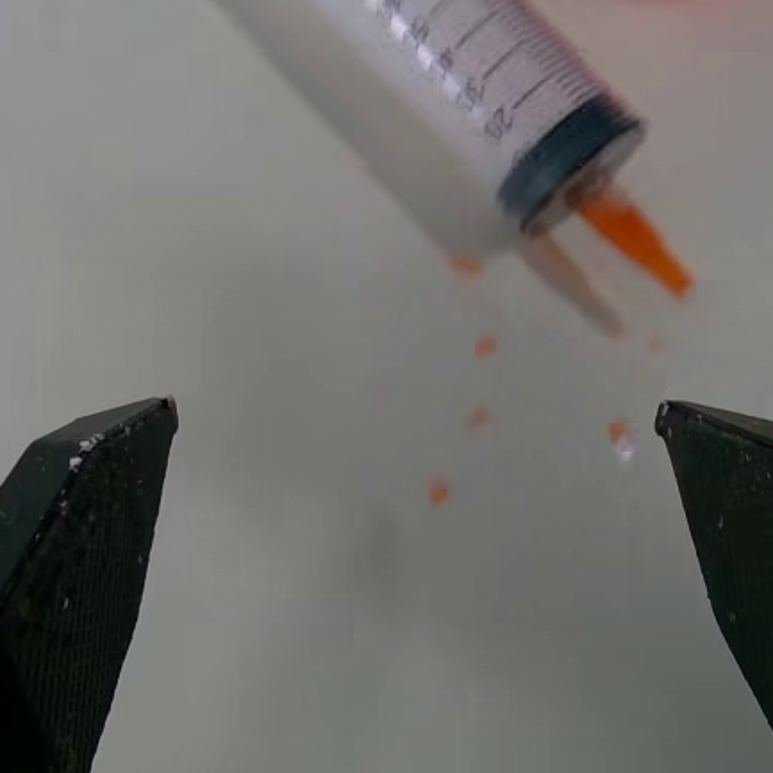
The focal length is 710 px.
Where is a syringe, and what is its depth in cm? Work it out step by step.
Position in the image: (422, 31)
Edges: (377, 174), (536, 15)
Size in pixels = sqrt((536 - 377)**2 + (174 - 15)**2) = 225 px
Physical size ~ 5.2 cm
Distance from the camera = focal length * physical size / size in pixels = 710 * 5.2 / 225 = 16.4 cm
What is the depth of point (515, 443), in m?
0.157
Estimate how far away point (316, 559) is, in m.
0.135
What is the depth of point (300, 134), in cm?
17.9
